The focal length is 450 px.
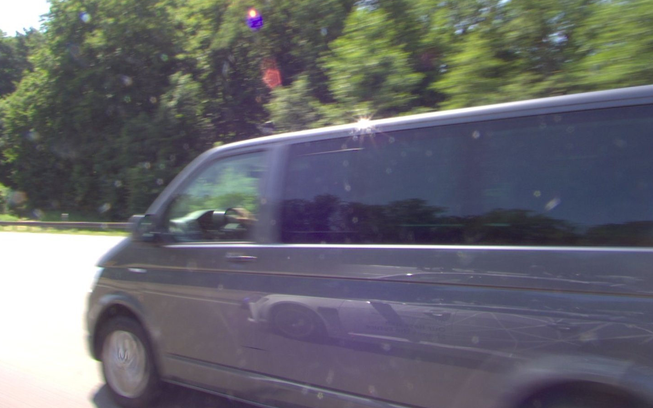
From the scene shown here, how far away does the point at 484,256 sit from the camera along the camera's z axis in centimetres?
197

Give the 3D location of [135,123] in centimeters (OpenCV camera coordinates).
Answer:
(-1846, -754, 4252)

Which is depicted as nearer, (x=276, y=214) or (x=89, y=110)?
(x=276, y=214)

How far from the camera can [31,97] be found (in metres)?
46.8

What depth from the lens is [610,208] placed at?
1.80 meters

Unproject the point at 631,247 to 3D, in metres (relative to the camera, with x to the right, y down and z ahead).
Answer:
(1.15, 0.16, 1.74)

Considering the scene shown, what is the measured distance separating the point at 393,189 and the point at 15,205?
186ft

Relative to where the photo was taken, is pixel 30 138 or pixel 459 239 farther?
pixel 30 138

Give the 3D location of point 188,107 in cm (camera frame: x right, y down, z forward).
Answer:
(-1272, -854, 4067)

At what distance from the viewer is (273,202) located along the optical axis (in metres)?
2.67

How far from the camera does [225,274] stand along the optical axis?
2706mm

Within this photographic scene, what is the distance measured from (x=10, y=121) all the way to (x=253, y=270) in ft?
202

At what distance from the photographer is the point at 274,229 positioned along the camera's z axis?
2734 millimetres

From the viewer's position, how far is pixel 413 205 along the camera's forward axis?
2286 mm

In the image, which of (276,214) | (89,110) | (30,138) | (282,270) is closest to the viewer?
(282,270)

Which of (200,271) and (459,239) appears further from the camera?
(200,271)

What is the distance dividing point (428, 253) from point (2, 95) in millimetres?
80068

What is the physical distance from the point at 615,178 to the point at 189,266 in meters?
2.40

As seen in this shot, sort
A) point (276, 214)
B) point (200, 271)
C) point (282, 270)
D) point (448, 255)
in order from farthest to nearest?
point (200, 271) → point (276, 214) → point (282, 270) → point (448, 255)

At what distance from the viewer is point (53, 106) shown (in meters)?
48.7

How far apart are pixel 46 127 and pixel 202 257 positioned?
186ft

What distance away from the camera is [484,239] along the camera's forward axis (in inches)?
77.5

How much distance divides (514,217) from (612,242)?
38cm
